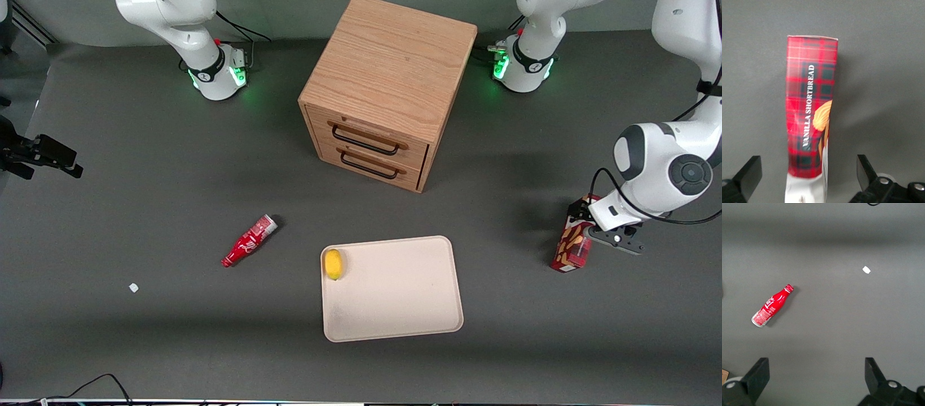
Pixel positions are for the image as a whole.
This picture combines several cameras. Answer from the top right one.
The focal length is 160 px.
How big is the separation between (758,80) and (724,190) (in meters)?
0.166

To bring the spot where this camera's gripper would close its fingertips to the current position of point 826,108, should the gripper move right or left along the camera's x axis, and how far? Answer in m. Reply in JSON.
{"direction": "right", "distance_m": 0.018}

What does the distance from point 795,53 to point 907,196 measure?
120 mm

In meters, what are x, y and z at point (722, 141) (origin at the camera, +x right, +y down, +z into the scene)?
(-0.157, 0.063, 0.250)

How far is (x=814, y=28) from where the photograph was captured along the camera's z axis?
0.222 meters

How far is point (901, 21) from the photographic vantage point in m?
0.220

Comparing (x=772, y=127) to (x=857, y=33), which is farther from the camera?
(x=772, y=127)

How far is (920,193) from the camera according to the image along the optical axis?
9.0 centimetres

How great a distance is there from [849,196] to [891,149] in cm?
10.1

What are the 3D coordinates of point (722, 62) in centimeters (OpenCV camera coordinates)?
(-14.4, -5.5, 23.1)

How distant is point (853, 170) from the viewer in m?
0.255

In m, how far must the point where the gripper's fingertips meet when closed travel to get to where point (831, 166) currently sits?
0.108

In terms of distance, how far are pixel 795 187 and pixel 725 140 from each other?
0.166 meters

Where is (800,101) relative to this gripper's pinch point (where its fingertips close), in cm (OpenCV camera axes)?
(-0.2, -5.4, -3.1)

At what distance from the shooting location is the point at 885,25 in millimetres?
221

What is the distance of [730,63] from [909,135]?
28.2 cm

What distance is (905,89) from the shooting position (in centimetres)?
23.4

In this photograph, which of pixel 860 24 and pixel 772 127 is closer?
pixel 860 24

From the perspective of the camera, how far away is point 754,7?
219 mm

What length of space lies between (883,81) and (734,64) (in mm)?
213

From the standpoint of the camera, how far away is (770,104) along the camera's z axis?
24.0cm

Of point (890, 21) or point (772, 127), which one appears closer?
point (890, 21)

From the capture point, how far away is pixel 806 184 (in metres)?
0.144

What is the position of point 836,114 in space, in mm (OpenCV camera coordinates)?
(19, 20, 241)

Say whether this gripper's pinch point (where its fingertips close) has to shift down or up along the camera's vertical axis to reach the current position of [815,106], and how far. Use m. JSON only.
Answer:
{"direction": "up", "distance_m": 0.051}
